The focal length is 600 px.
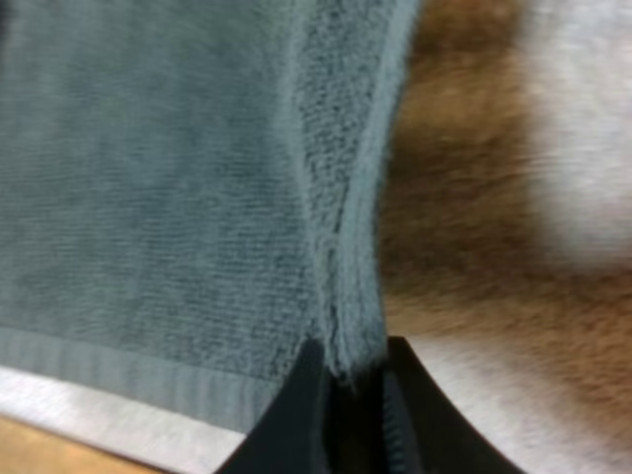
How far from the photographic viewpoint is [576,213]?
0.150 meters

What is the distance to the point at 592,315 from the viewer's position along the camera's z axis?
15.2 centimetres

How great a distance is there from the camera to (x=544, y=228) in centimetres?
15.6

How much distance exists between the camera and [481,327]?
17.0 cm

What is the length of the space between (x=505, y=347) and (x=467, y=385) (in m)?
0.017

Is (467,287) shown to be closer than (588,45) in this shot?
No

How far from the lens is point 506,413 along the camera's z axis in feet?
0.558

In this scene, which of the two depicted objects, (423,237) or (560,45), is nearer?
(560,45)

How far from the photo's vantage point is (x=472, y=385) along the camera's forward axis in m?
0.175

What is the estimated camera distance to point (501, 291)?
0.165 m

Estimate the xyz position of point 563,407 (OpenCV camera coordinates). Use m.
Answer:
(0.064, 0.043, 0.161)

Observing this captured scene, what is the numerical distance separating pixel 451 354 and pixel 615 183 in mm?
65

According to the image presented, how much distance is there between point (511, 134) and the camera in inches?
6.16

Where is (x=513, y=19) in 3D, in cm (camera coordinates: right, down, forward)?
(4.7, -5.7, 15.1)

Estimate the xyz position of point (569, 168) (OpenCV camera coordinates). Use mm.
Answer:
(61, -19, 150)

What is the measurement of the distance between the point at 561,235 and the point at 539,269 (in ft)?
0.035

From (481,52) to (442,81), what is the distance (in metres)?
0.012

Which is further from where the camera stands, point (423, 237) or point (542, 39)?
point (423, 237)

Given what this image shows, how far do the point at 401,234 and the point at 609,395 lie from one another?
6.9cm

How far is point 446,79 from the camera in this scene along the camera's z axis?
0.164 m

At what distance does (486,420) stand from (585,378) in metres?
0.031
